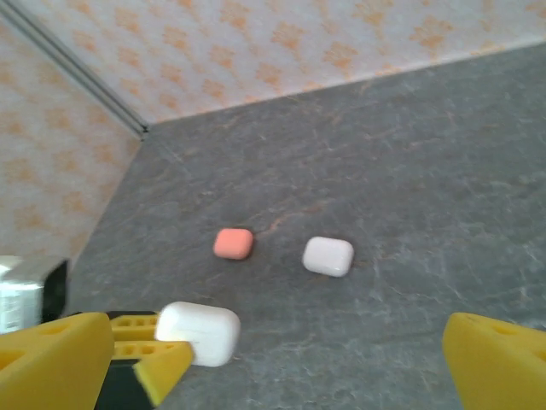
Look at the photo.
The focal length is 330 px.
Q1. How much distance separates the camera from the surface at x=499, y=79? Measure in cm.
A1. About 43.7 cm.

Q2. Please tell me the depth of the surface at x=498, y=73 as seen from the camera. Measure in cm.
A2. About 44.2 cm.

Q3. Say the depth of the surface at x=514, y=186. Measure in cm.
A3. About 35.7 cm.

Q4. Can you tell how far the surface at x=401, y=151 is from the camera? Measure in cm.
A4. About 44.9 cm.

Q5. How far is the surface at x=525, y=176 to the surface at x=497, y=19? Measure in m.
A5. About 0.243 m.

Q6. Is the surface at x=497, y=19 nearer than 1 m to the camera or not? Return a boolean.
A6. True

